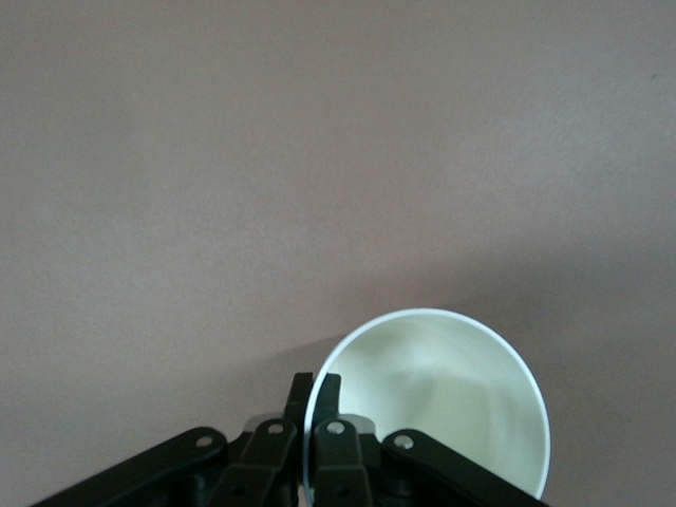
When the spot at pixel 437,449 and the spot at pixel 552,127 are compared by camera distance, the farther is the spot at pixel 552,127.
The estimated distance from the spot at pixel 386,247 to the spot at pixel 25,144 is 0.207 m.
Taking depth into account, the spot at pixel 227,120 and the spot at pixel 552,127 are 0.176 m apart.
